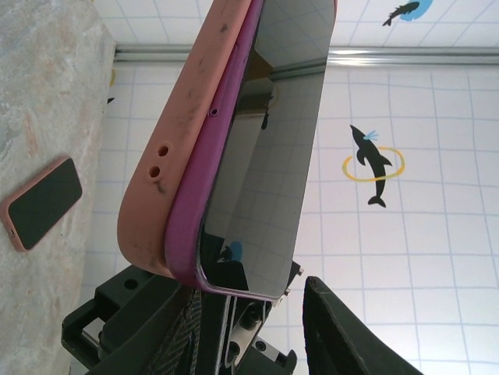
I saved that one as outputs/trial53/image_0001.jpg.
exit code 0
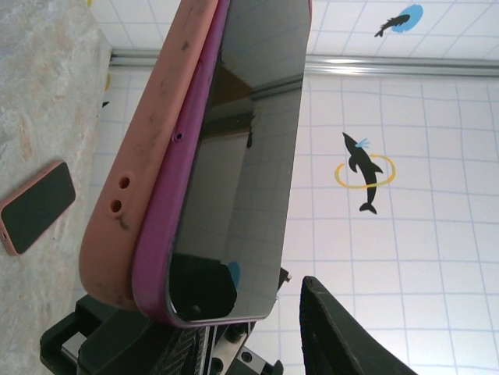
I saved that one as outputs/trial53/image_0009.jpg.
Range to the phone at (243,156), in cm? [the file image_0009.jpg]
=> 7.7 cm
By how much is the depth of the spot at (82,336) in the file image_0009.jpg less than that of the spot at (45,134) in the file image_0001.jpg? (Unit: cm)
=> 28.4 cm
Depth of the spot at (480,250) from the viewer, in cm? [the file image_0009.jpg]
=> 63.6 cm
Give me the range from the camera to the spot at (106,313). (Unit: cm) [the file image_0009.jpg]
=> 14.8 cm
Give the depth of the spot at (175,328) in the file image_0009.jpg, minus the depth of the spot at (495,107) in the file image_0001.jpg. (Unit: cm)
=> -62.7 cm
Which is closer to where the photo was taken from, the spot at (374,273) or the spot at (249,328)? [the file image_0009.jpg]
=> the spot at (249,328)
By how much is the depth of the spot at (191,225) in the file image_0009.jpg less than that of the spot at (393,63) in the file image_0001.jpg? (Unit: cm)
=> 63.4 cm
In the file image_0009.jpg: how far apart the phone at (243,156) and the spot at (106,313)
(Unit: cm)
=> 12.0 cm
